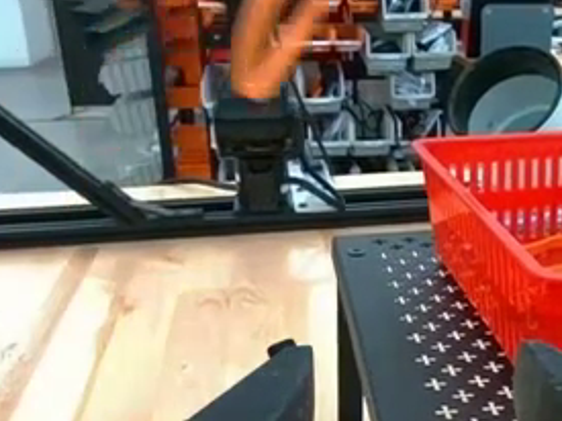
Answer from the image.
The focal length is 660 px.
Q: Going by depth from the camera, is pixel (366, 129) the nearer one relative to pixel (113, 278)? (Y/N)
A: N.
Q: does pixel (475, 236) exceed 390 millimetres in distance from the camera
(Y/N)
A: N.
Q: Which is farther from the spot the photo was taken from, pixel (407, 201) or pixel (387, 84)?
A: pixel (387, 84)
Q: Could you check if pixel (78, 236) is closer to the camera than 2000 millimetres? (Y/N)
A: Y.
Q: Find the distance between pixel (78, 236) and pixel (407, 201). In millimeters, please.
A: 358
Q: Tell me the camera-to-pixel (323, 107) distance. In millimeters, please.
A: 2268
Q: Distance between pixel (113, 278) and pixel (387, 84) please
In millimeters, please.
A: 1787
